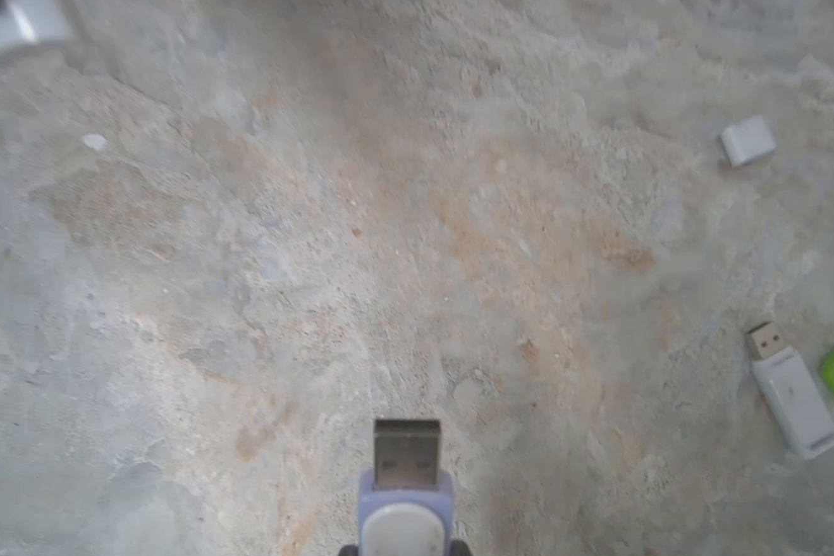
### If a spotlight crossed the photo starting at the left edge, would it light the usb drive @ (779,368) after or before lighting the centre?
after

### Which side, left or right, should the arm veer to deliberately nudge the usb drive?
right

